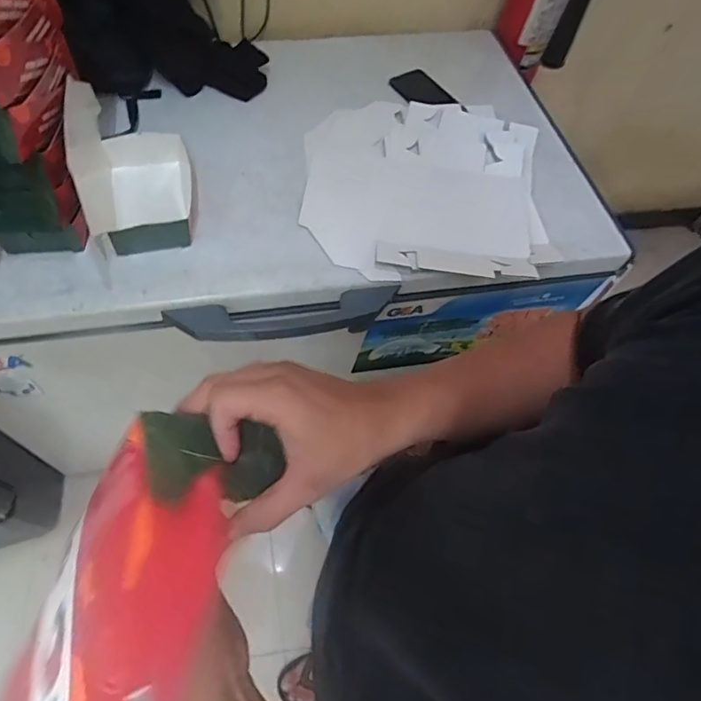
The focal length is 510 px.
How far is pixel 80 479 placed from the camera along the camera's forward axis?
4.349 ft

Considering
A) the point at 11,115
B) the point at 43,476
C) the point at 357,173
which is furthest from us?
the point at 43,476

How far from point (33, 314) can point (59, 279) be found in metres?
0.061

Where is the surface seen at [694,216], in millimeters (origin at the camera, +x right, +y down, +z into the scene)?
(1093, -450, 1776)

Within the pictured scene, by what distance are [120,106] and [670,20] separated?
114.7cm

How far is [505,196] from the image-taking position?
0.827 meters

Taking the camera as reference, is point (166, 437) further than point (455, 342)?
No

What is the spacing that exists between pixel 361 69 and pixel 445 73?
16.0 centimetres

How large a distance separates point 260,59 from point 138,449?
0.817m

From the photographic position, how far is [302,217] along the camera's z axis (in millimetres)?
770

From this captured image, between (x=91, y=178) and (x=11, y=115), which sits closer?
(x=11, y=115)

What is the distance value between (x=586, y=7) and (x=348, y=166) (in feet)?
1.794

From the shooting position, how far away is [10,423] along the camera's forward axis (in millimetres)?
1005

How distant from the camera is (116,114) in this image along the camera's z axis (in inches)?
31.30

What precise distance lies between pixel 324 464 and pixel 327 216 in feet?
1.775

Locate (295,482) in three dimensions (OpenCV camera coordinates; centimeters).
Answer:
(-3.7, 8.1, 32.6)

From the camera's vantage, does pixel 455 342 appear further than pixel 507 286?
Yes

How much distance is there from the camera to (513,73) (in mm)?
988

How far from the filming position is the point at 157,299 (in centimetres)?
67.1

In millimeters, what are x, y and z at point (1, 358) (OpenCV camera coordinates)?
(-527, 14, 699)

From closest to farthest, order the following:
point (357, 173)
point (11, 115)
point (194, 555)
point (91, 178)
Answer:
point (194, 555)
point (11, 115)
point (91, 178)
point (357, 173)

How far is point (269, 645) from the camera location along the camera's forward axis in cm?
122.9

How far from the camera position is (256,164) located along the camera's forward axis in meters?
0.820
